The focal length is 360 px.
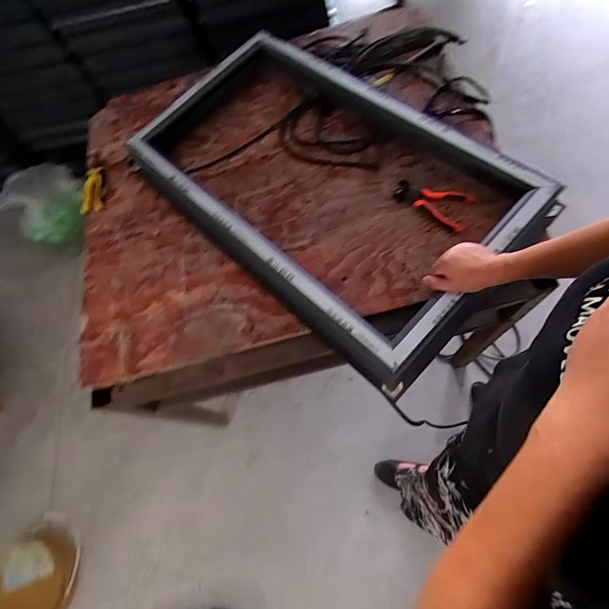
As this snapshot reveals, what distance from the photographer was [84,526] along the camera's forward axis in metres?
1.303

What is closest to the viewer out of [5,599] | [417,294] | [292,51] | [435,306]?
[435,306]

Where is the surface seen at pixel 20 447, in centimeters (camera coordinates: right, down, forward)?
(-112.8, 56.7, 144.2)

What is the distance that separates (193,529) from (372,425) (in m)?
0.743

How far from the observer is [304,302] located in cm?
72.1

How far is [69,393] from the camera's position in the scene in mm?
1510

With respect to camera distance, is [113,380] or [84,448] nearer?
[113,380]

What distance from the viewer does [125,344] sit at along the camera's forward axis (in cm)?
79.9

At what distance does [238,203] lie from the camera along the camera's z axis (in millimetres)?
902

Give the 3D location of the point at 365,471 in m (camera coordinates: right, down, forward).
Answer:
(0.218, 0.592, 1.291)

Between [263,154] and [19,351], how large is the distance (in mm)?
1359

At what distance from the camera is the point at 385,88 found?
0.949 meters

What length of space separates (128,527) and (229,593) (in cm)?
41.9

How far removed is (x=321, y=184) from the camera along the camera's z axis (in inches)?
35.08

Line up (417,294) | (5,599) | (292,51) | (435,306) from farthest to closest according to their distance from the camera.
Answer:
(5,599)
(292,51)
(417,294)
(435,306)

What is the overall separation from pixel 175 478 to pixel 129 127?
1.208 meters

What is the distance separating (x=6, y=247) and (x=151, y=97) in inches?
45.60

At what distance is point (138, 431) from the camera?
1.355 m

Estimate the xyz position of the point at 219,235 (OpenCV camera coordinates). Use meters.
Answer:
(-0.188, -0.152, 0.802)

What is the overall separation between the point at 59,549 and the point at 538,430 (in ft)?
5.458

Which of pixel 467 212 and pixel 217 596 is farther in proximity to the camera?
pixel 217 596

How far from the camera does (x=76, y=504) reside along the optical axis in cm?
133.0

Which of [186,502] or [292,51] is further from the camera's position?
[186,502]
